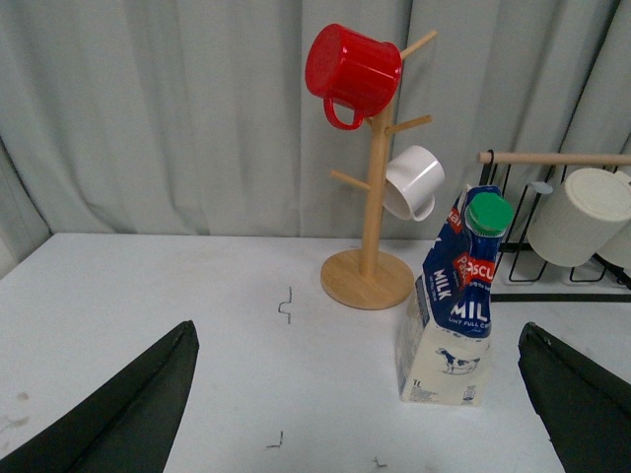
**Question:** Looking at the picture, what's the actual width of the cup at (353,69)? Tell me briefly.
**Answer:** Best guess: 8.8 centimeters.

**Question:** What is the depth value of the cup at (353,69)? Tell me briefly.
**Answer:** Estimated at 34.9 centimeters.

